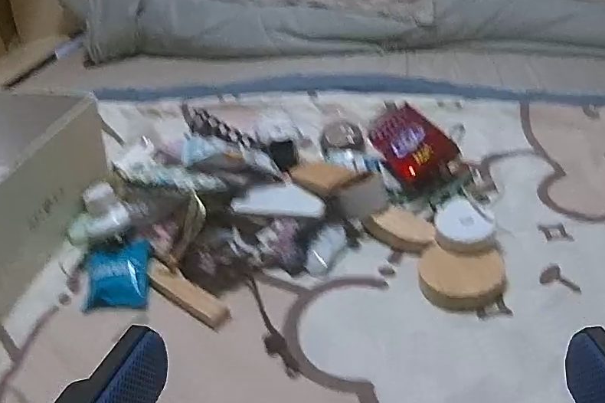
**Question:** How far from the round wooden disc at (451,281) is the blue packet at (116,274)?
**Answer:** 26.9 centimeters

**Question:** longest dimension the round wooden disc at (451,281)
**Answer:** 6.4 centimeters

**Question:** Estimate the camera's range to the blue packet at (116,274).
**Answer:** 34.7 centimeters

